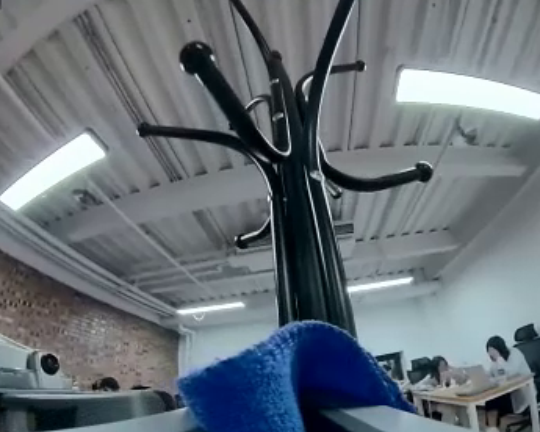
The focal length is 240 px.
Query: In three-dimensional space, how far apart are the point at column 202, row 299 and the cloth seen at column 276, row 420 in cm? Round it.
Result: 506cm
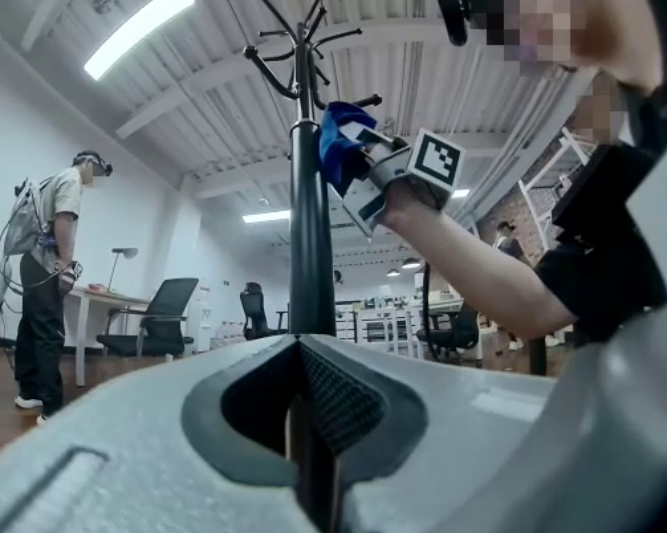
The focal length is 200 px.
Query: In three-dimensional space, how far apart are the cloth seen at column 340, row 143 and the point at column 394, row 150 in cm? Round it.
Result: 7cm
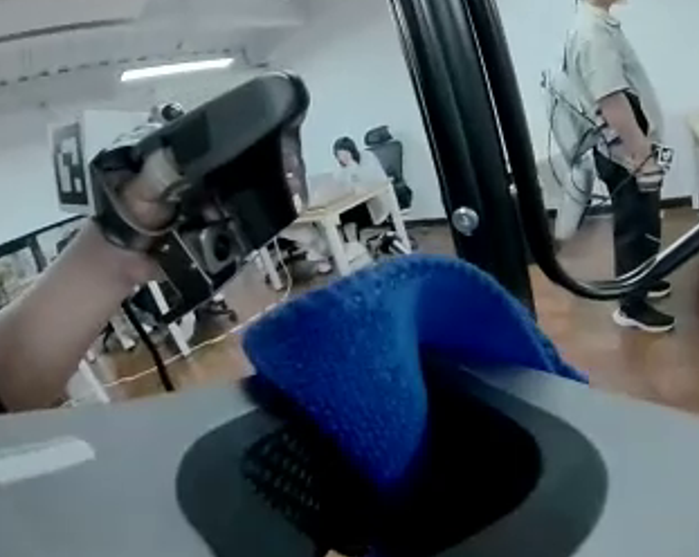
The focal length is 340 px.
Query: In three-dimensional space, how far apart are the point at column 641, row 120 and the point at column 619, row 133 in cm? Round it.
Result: 11cm
